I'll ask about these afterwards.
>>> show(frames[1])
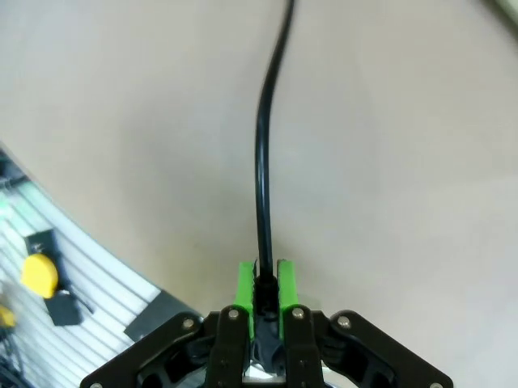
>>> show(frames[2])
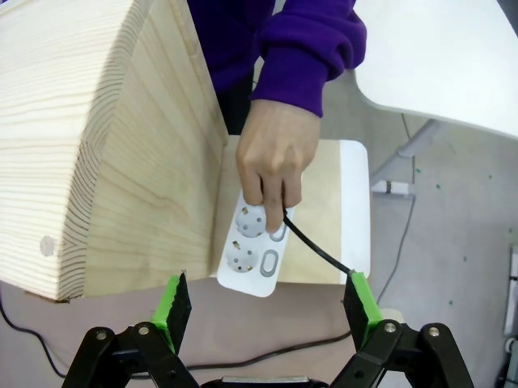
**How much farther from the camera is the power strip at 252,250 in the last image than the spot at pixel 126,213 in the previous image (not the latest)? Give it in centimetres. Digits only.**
10.7

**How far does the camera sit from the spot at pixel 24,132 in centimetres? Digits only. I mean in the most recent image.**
10.2

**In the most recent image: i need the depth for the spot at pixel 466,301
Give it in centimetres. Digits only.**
117.9

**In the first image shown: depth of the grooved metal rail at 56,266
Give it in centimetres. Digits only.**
34.3

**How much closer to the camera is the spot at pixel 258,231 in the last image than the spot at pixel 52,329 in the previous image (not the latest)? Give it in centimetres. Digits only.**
4.8

